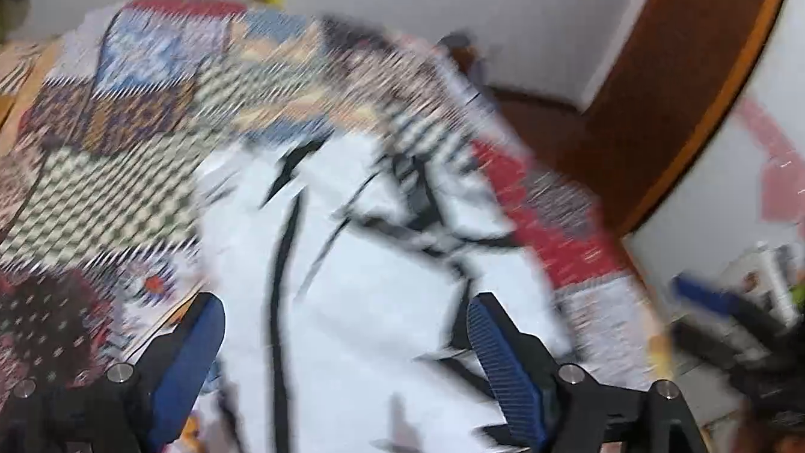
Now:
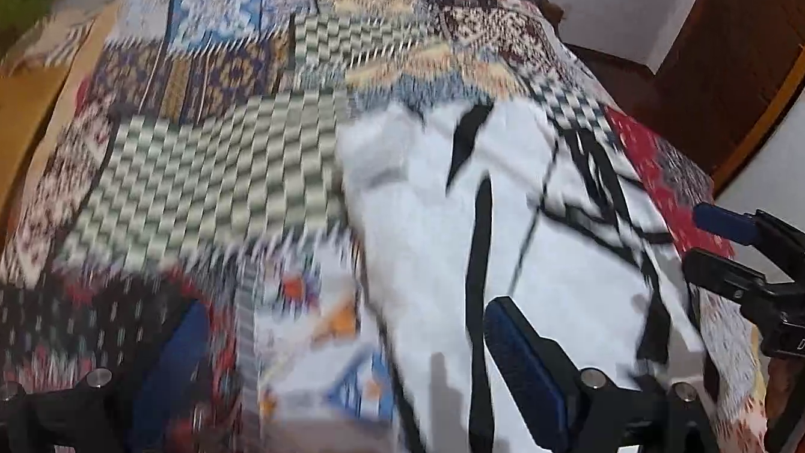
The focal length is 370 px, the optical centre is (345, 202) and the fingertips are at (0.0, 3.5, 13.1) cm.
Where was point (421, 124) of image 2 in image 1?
[251, 156]
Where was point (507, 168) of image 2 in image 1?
[321, 188]
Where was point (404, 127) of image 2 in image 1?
[240, 158]
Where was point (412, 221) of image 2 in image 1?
[234, 229]
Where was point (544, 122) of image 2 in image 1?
[368, 151]
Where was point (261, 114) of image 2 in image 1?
[159, 149]
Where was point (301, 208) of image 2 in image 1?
[173, 223]
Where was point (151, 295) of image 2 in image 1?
[56, 286]
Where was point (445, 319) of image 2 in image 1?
[251, 302]
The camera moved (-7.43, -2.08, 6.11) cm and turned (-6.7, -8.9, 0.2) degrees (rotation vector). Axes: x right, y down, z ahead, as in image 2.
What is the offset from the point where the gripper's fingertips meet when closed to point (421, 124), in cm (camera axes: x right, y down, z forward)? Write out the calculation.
Match in image 1: (251, 156)
Lens distortion: small
Corrected for the turn = (251, 156) rotated by (6.7, 8.9, -0.2) degrees = (309, 113)
Shift in x = 309 - 421 = -112 px
Pixels from centre = 309 - 345 = -36 px
Depth = (focal length · move right - pixels from centre · move ahead) / shift = (370 · (-7.43) - (-36) · 6.11) / (-112) = (-2749.1 - (-219.96)) / (-112) = -2529.14 / (-112) = 22.6 cm
Right of the camera ≈ 4.8 cm
Down from the camera ≈ -4.9 cm
Offset = (right, down, depth) - fingertips = (4.8, -4.9, 22.6) - (0.0, 3.5, 13.1) = (4.8, -8.4, 9.5) cm
Is that point where the fingertips would close? no
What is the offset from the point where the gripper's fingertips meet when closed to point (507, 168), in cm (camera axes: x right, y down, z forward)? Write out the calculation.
Match in image 1: (321, 188)
Lens distortion: too large to triangulate
Depth by eye ≈ 21.1 cm
Right of the camera ≈ 10.0 cm
Down from the camera ≈ -2.1 cm
Offset = (right, down, depth) - fingertips = (10.0, -2.1, 21.1) - (0.0, 3.5, 13.1) = (10.0, -5.6, 8.0) cm
Is that point where the fingertips would close? no
